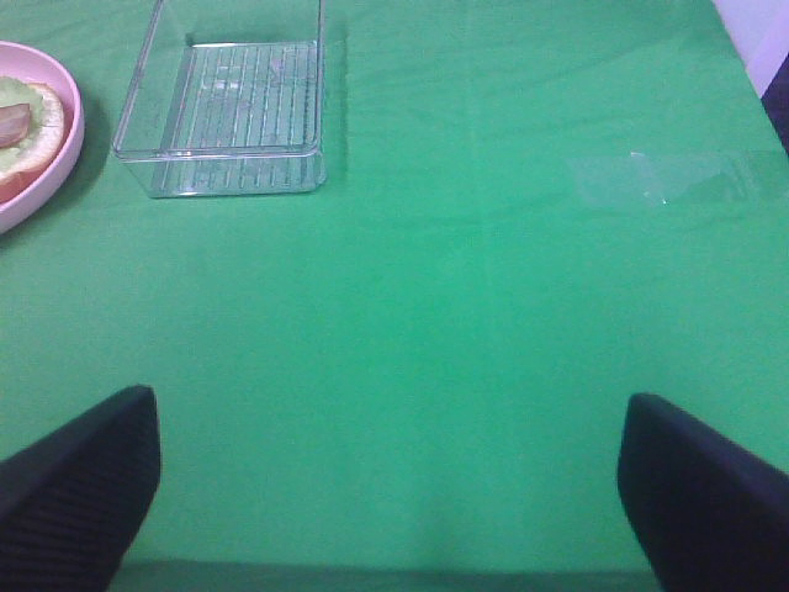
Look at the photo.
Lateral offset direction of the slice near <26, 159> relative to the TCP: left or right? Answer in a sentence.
With the gripper as reference, the slice near <26, 159> sits to the left.
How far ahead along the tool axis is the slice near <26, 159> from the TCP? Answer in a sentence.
The fingertips would draw level with the slice near <26, 159> after a forward move of 32.7 centimeters.
